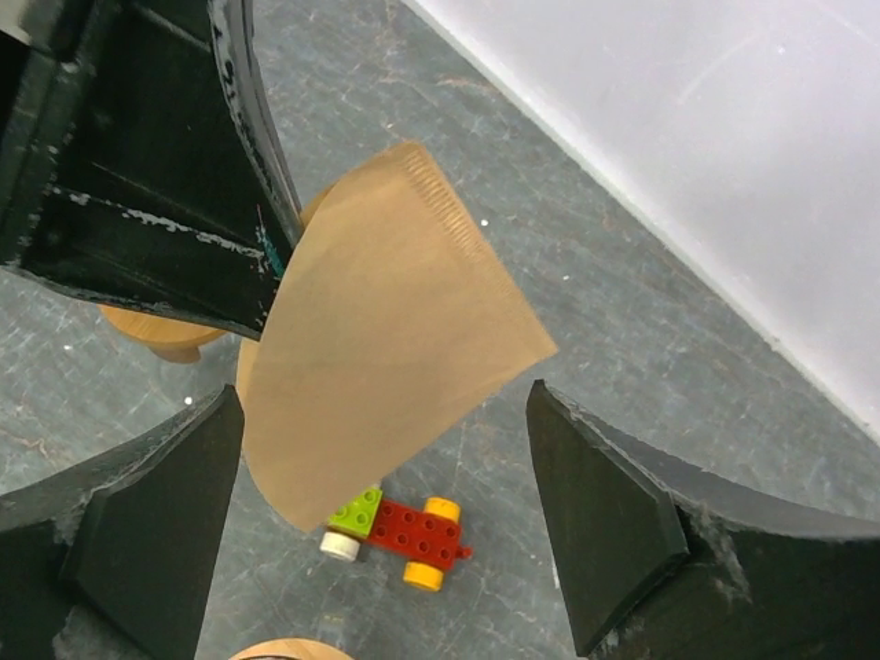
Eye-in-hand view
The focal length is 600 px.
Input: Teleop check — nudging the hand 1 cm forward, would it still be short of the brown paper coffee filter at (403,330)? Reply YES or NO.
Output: YES
